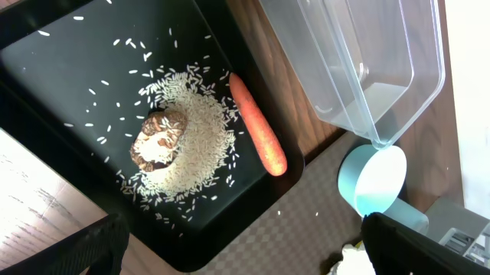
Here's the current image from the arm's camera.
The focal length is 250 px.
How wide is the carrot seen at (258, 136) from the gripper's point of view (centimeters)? 2.2 centimeters
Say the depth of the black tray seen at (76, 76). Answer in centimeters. 20.6 centimeters
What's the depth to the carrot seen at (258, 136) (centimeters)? 28.4 centimeters
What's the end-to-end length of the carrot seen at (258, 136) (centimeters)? 13.2 centimeters
